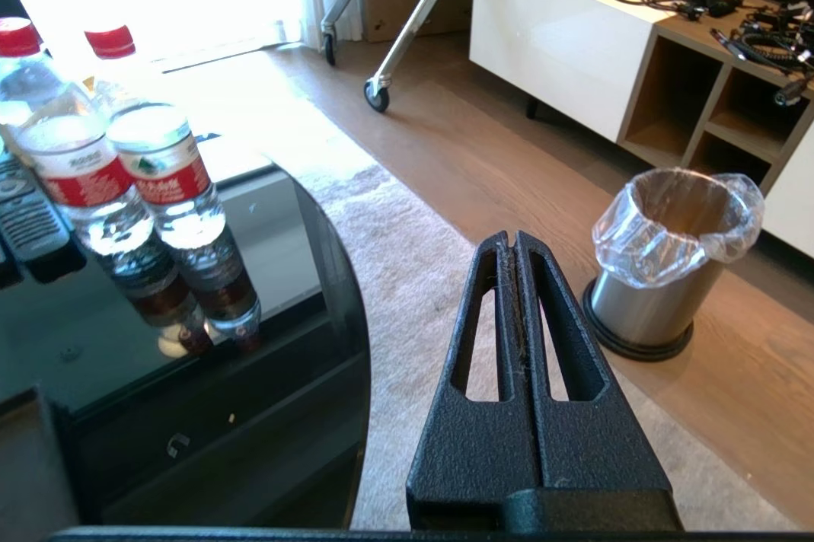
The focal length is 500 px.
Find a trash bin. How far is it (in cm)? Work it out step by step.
Location: (703, 212)
Endpoints: (604, 214), (712, 285)
Span in the image = sqrt((712 - 604)^2 + (285 - 214)^2) = 129 px
Actual span ≈ 21.6 cm
Depth = focal length * actual span / span in the image = 500 * 21.6 / 129 = 83.7 cm
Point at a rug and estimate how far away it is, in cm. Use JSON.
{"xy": [409, 251], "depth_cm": 114.3}
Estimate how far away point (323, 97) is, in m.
1.617
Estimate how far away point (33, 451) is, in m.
0.364
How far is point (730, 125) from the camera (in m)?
1.064
